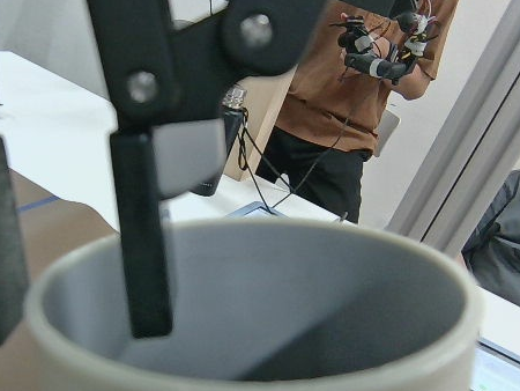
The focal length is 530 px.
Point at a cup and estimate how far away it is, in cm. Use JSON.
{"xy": [311, 367], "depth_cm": 14.8}
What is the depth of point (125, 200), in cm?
9.9
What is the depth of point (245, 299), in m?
0.146
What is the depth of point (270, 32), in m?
0.092
